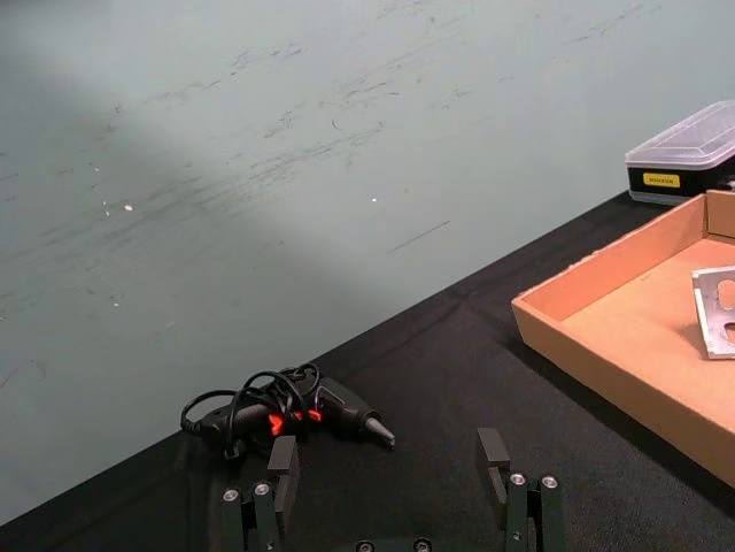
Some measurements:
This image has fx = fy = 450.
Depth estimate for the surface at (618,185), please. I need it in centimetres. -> I'd say 83.3 cm.
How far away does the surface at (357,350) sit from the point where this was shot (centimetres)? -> Roughly 42.4 cm.
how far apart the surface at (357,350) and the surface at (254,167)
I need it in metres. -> About 0.332 m, straight-line.
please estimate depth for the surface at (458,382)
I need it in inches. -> Its depth is about 13.2 in.
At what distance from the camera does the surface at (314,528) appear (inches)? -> Roughly 10.6 in from the viewpoint.
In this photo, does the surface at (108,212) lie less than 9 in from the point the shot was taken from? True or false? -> False
